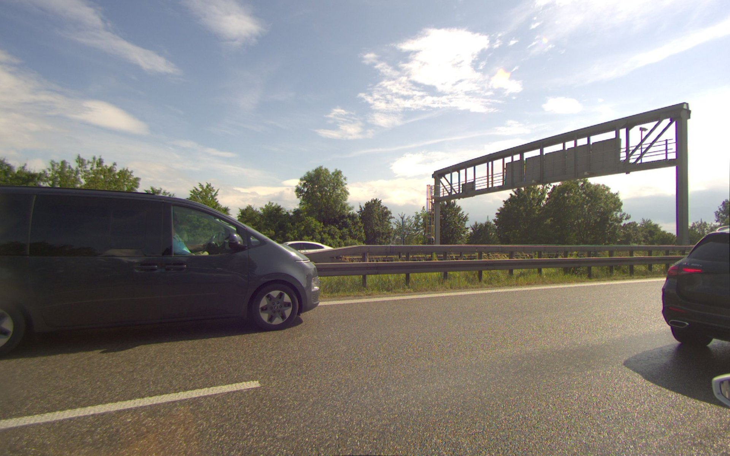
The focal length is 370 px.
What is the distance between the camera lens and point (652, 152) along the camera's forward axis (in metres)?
20.3

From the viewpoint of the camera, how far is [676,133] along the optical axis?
1874cm

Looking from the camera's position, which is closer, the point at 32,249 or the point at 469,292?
the point at 32,249

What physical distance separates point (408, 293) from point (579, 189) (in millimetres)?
50649

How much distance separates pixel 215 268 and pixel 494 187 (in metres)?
27.4

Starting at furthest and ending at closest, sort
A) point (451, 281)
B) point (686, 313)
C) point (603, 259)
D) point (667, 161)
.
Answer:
point (667, 161)
point (603, 259)
point (451, 281)
point (686, 313)

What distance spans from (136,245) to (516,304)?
6.88 m

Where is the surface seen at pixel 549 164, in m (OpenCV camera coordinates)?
(12.70, -4.46, 26.07)

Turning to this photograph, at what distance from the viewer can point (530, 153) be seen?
27547 millimetres

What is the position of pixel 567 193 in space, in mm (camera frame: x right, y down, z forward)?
(25402, -4582, 47660)

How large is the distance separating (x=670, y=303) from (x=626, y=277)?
9.67m

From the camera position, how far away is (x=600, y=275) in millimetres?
13285

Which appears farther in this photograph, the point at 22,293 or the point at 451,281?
the point at 451,281

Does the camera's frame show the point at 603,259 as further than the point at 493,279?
Yes

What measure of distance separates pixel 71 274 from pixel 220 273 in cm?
169

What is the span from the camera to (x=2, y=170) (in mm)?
26298

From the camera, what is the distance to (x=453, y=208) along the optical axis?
171ft

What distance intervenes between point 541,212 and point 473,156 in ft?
67.4

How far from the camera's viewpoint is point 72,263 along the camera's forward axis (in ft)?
15.0

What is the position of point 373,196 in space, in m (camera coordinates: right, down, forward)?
(0.83, -4.51, 50.63)

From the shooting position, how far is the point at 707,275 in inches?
172

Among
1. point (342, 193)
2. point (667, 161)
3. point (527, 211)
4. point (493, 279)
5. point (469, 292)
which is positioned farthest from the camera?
point (527, 211)

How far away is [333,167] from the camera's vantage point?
38658mm
